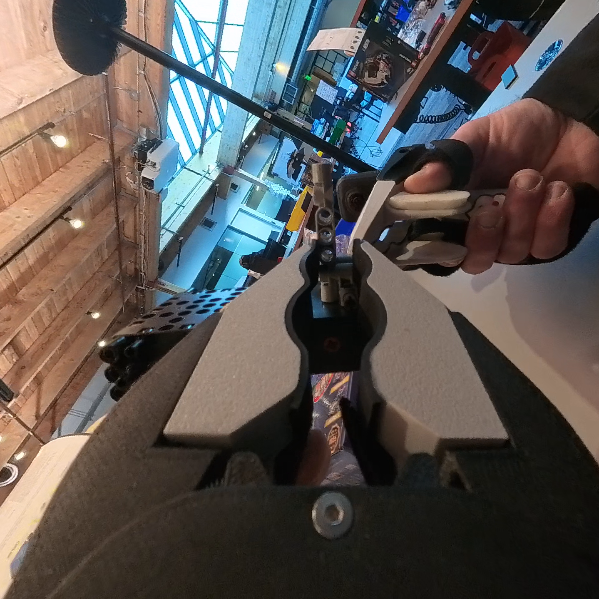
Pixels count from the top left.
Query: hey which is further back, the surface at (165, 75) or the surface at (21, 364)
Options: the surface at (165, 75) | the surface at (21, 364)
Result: the surface at (21, 364)
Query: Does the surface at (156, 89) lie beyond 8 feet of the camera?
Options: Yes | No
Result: Yes
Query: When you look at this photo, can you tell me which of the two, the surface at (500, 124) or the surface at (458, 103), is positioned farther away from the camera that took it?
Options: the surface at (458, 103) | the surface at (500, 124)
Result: the surface at (458, 103)
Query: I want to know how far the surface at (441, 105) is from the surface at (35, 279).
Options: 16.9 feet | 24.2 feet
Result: 16.9 feet
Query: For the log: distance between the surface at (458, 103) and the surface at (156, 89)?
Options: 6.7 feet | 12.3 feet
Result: 12.3 feet
